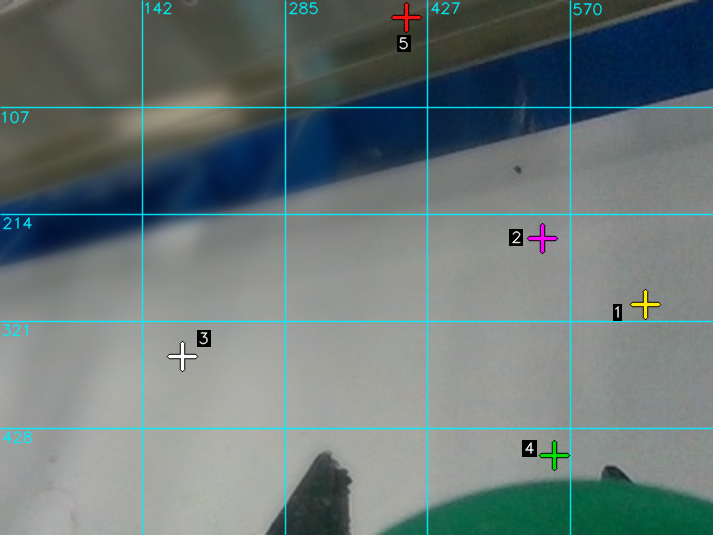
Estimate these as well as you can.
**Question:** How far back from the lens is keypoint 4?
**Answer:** The depth is 31.9 centimeters.

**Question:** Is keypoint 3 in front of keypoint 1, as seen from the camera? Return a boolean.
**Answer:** False

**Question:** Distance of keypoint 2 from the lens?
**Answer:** Around 39.3 centimeters.

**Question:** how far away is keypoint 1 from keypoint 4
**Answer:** It comes to 7.6 centimeters.

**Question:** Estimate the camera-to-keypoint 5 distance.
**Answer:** I'd estimate 36.0 centimeters.

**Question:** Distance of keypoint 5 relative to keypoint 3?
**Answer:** About 22.6 centimeters, straight-line.

